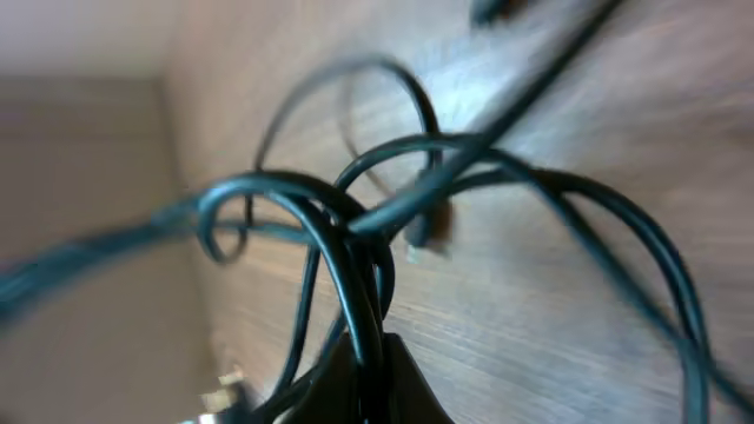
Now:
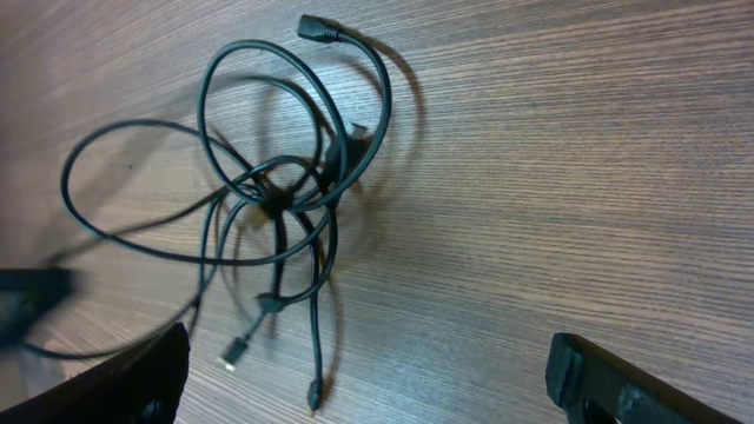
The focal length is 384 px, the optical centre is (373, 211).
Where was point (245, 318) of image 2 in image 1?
hidden
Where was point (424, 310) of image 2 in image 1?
[536, 388]
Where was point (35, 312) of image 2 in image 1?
moved
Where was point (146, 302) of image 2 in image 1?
[279, 327]
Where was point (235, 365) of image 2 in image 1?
hidden
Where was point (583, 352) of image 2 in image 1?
on the gripper
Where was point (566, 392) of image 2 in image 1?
on the gripper
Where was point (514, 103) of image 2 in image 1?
[644, 100]
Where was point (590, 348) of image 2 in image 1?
on the gripper
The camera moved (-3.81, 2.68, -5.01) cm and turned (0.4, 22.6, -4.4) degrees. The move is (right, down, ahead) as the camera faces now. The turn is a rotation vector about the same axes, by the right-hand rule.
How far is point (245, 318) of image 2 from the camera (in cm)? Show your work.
Same point in image 1: hidden, so can't triangulate
Depth ≈ 35.3 cm
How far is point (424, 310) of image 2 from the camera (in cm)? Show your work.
Same point in image 1: (536, 388)
Lens distortion: small
Without the rotation = (536, 388) rotated by (-0.4, -22.6, 4.4) degrees = (363, 384)
Disparity in y = 384 - 310 = 74 px
Pixels from centre = 384 - 211 = 173 px
Depth = (focal length · move down - pixels from centre · move ahead) / disparity = (384 · 2.68 - 173 · (-5.01)) / 74 = (1029.12 - (-866.73)) / 74 = 1895.85 / 74 = 25.6 cm
